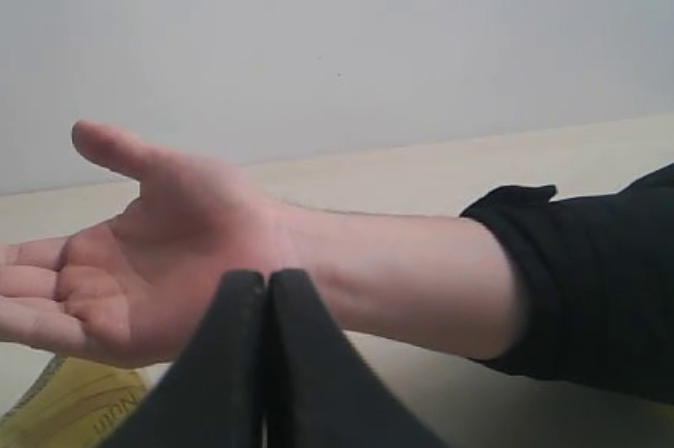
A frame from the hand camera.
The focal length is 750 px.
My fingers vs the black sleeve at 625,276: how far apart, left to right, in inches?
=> 6 right
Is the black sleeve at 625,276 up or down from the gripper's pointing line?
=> down
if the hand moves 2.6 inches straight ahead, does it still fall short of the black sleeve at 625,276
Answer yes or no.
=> yes
